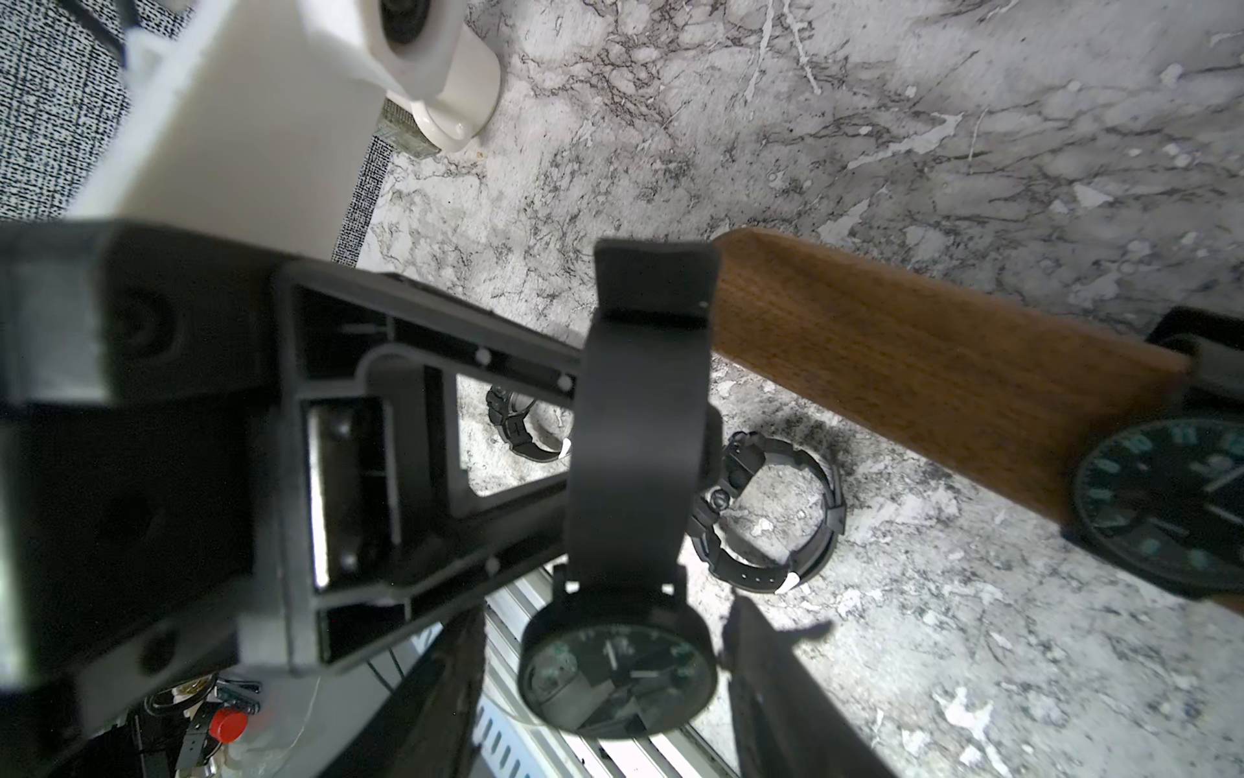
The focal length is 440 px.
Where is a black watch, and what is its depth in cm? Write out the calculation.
Location: (749, 452)
Edges: (734, 586), (801, 450)
Apparent size = √((801 - 734)² + (586 - 450)²) = 152 px
True size ≈ 7.3 cm
Distance = focal length × true size / apparent size = 440 × 7.3 / 152 = 21.1 cm
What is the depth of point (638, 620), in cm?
8.2
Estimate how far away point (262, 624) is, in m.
0.074
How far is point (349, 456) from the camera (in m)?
0.074
